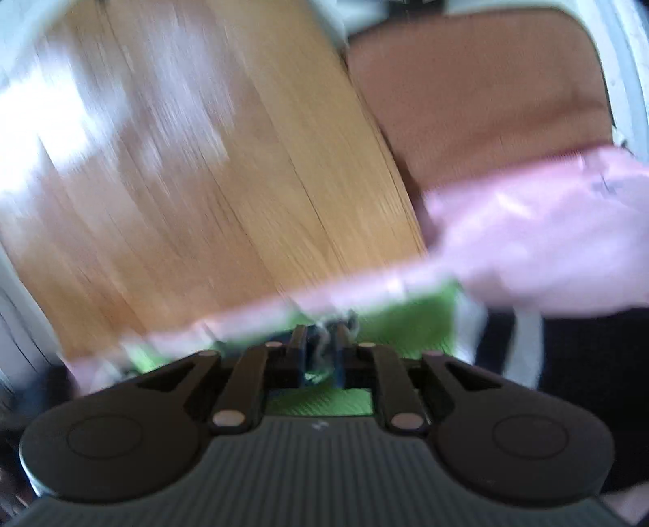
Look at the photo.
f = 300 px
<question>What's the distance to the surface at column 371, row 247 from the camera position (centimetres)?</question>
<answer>About 34.3 cm</answer>
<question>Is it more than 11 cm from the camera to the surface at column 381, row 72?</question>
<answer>Yes</answer>
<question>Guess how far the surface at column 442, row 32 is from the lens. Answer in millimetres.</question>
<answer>About 234 mm</answer>
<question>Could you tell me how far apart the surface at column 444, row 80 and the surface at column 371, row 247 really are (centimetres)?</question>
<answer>About 20.2 cm</answer>
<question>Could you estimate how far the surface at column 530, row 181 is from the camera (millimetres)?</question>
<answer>About 284 mm</answer>
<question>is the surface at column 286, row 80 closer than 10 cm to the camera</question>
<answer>No</answer>
